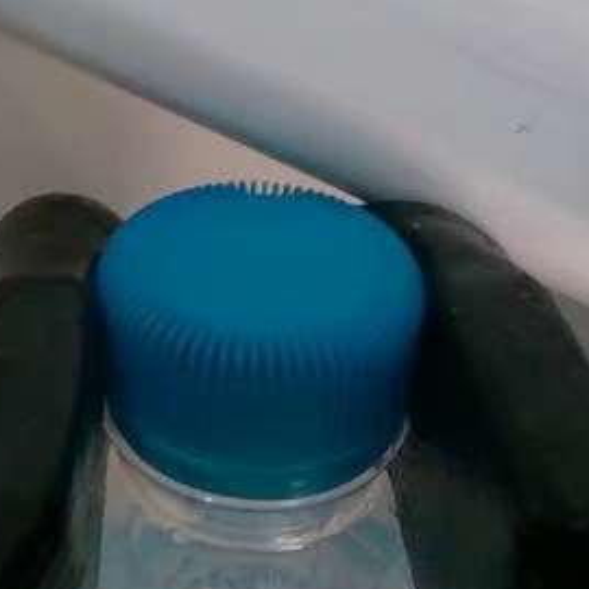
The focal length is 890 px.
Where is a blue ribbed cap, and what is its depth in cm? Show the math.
Position in the image: (260, 310)
Edges: (259, 188), (259, 498)
Apparent size = 498 - 188 = 310 px
Actual size ≈ 2.8 cm
Distance from the camera = focal length × actual size / apparent size = 890 × 2.8 / 310 = 8.0 cm
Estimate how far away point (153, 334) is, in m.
0.074
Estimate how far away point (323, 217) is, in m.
0.082
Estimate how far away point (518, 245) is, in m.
0.087
